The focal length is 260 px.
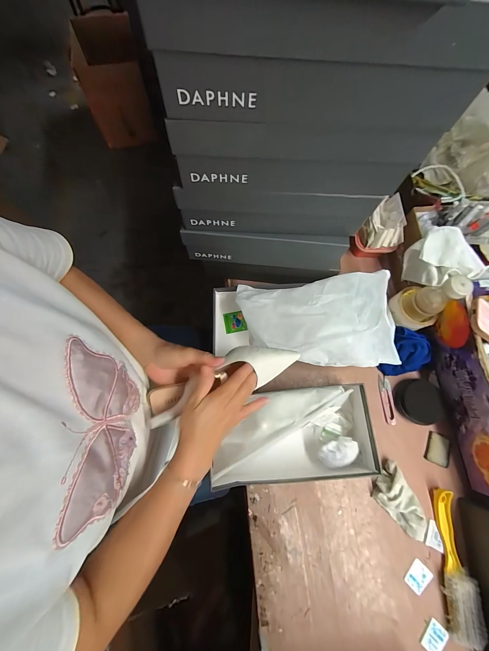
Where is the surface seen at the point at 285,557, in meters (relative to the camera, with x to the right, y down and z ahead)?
(0.075, 0.427, 0.477)

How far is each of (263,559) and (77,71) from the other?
6.649 ft

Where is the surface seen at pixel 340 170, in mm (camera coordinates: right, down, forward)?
(121, -196, 326)

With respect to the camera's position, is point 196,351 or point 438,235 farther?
point 438,235

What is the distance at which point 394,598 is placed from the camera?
467 mm

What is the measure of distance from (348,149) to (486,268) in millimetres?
420

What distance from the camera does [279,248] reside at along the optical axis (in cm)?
47.9

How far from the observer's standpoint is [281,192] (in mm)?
363

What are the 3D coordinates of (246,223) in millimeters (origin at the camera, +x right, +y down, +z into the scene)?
(3, -170, 429)

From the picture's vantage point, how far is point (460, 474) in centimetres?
53.0

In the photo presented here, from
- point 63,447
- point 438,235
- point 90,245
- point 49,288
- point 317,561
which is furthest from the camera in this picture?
point 90,245

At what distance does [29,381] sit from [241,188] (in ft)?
1.062

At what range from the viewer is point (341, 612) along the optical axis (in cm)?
46.0

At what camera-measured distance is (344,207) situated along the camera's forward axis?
387mm

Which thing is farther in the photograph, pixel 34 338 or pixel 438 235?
pixel 438 235

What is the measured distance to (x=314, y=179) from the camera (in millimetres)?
342

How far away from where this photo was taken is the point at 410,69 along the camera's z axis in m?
0.221

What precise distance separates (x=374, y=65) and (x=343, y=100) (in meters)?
0.033

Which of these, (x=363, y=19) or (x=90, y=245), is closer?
(x=363, y=19)

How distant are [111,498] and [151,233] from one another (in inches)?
55.99

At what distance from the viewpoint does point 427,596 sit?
1.536ft

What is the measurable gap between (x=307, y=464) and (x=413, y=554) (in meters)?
0.244

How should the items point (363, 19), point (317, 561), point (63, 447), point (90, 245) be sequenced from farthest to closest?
point (90, 245) → point (317, 561) → point (63, 447) → point (363, 19)
